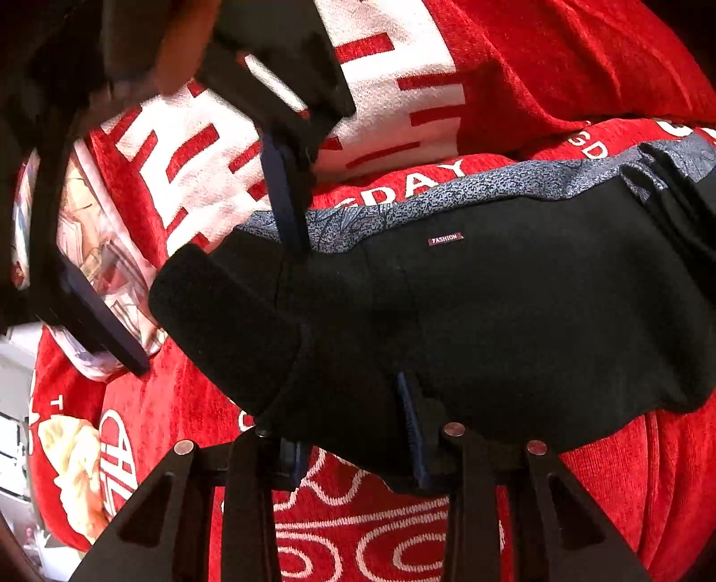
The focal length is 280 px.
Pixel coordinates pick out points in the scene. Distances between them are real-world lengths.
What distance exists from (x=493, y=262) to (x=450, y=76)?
0.547 ft

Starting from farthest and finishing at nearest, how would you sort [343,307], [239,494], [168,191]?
[168,191] > [343,307] > [239,494]

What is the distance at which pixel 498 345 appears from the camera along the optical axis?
12.0 cm

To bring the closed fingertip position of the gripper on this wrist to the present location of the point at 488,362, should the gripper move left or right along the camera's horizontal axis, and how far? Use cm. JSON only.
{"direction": "right", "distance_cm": 6.0}

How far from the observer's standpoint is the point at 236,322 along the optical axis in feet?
0.204

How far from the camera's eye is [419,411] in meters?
0.088

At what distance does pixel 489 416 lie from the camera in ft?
0.350

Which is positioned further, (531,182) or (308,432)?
(531,182)

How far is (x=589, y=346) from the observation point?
0.102m

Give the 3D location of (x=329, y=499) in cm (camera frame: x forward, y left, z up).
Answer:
(12.6, 1.8, -11.0)

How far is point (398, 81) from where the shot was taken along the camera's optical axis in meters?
0.168

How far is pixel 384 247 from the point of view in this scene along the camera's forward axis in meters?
0.166

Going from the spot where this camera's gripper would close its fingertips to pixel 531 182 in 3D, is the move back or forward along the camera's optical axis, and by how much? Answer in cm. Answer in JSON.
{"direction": "forward", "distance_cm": 3.0}

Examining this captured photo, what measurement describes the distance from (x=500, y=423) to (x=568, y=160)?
8.42 inches

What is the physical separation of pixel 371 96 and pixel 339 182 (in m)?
0.105

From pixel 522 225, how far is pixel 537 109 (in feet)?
0.559

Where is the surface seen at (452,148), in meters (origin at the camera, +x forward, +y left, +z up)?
(0.246, -0.096, 0.162)

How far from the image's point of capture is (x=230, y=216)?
0.248 metres

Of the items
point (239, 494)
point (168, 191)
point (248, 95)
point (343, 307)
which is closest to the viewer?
point (239, 494)

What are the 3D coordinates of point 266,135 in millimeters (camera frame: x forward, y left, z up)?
(87, 36, 64)

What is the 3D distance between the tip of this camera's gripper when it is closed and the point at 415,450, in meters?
0.059

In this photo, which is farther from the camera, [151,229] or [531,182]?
[151,229]

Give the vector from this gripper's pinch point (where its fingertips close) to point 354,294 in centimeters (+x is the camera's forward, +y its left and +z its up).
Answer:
(1.8, 0.3, 4.0)

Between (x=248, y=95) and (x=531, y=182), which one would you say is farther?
(x=531, y=182)

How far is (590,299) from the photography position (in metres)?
0.113

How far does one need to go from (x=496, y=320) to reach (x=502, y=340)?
1.1 cm

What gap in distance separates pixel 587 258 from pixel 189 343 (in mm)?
198
